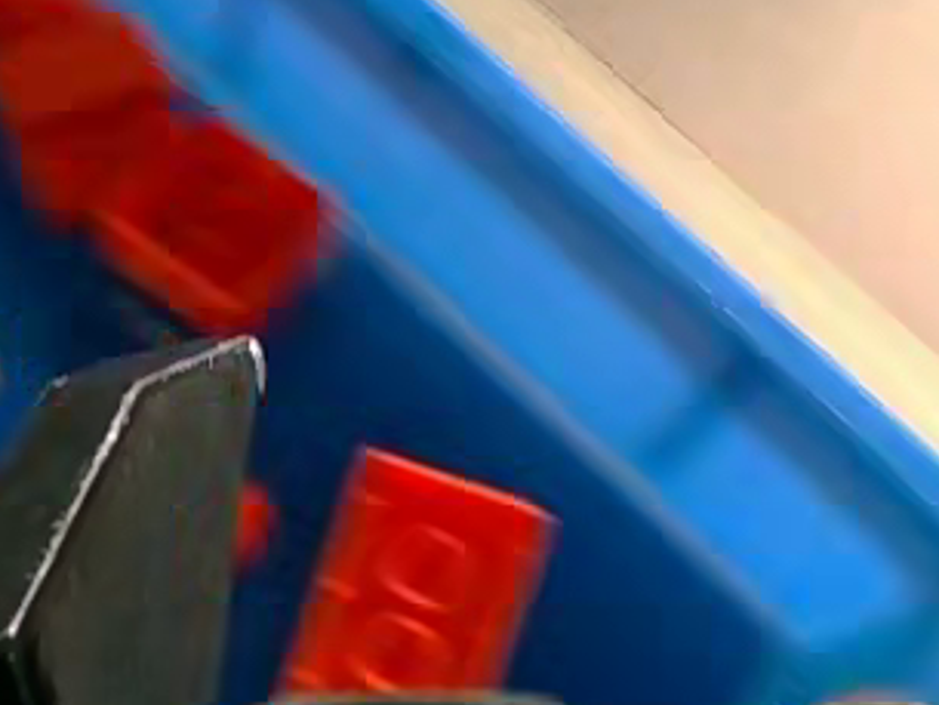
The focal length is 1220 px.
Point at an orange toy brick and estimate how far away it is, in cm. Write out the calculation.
Pixel: (429, 571)
Edge pixels: (318, 567), (514, 632)
Span in the image = sqrt((514 - 318)**2 + (632 - 567)**2) = 206 px
Actual span ~ 3.0 cm
Distance = focal length * actual span / span in the image = 1220 * 3.0 / 206 = 17.8 cm
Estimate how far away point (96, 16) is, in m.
0.211
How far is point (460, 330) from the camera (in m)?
0.220
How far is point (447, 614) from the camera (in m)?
0.177
